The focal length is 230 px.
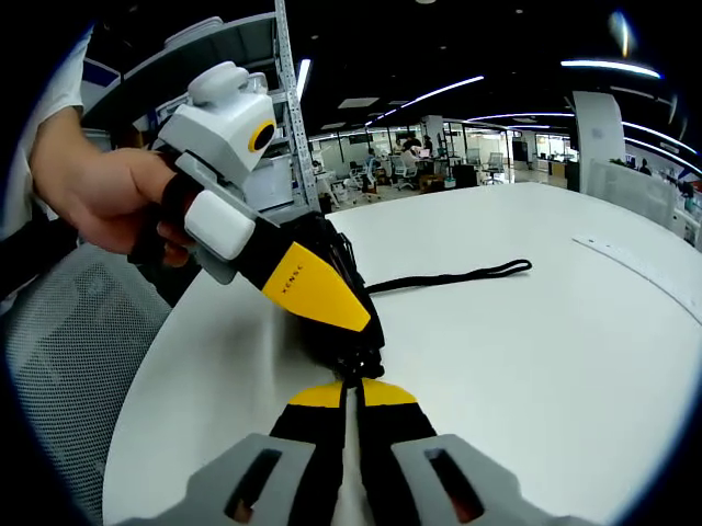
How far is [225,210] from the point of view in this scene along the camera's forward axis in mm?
91

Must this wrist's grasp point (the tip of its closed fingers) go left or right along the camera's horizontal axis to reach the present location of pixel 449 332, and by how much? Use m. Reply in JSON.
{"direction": "right", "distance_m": 0.062}

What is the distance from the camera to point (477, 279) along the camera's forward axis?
198 millimetres

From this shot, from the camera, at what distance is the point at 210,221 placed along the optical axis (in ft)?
0.29

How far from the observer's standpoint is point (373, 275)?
243 millimetres

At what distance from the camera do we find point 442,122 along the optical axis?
4.76 metres

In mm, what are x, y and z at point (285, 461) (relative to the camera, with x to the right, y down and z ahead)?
(-19, 53, 46)

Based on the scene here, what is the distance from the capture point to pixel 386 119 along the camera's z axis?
5119 mm

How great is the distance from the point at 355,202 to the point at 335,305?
430.8 centimetres

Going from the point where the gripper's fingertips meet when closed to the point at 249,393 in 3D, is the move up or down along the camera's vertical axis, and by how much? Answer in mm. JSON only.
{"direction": "down", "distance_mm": 19}

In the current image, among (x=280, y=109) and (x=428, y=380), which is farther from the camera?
(x=280, y=109)

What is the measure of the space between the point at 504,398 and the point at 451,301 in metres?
0.10

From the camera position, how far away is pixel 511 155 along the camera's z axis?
4.61 m

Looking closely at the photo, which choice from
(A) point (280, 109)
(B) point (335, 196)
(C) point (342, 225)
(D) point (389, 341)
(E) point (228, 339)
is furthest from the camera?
(B) point (335, 196)

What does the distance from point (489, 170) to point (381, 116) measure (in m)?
3.06

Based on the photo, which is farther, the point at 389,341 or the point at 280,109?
the point at 280,109

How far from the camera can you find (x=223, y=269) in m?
0.11

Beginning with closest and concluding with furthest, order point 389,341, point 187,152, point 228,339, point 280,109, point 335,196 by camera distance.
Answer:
point 187,152, point 389,341, point 228,339, point 280,109, point 335,196

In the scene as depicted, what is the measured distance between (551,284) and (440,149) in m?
5.42

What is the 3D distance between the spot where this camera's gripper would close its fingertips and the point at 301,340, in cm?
6.6

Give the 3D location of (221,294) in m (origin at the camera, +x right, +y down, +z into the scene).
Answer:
(-0.177, 0.029, 0.269)

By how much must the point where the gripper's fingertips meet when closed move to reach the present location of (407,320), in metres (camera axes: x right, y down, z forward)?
(0.036, -0.025, 0.045)

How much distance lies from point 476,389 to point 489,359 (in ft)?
0.08

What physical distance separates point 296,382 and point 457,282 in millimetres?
163

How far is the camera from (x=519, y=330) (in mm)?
131

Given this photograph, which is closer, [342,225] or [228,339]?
[228,339]

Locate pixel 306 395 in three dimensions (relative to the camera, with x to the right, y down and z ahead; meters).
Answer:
(-0.021, 0.053, 0.089)
